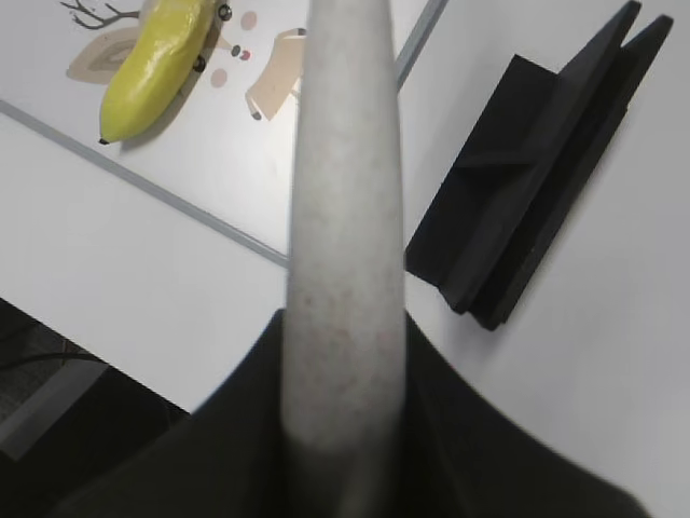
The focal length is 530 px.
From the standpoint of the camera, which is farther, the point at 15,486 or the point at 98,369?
the point at 98,369

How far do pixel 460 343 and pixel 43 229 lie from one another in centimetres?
29.9

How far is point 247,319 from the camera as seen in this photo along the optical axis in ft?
1.184

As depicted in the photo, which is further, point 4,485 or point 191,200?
point 4,485

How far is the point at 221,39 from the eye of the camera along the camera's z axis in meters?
0.353

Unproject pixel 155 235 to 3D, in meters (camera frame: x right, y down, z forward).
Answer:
(-0.132, -0.002, 0.367)

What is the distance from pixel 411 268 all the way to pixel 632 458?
18.0 centimetres

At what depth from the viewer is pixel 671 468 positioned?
0.330 metres

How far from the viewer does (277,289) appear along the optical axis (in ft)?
1.174

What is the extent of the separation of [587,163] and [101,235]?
31.1cm

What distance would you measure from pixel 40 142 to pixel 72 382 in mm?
519

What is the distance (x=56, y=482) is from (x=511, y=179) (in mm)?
571

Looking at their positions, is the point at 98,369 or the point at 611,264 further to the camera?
the point at 98,369

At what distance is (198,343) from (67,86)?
19.9 cm

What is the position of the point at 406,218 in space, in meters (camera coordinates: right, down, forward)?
(0.039, -0.014, 0.348)

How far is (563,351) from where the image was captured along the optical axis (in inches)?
13.26

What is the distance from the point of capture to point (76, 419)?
68.2 cm

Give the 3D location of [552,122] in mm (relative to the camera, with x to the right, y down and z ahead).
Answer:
(96, -54, 248)

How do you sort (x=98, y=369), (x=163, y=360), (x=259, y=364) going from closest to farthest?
(x=259, y=364), (x=163, y=360), (x=98, y=369)

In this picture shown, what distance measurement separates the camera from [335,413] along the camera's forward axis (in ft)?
0.261

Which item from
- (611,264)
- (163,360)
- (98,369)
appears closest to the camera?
(611,264)

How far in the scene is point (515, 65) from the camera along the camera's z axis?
33.6cm

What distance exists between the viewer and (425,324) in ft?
1.138
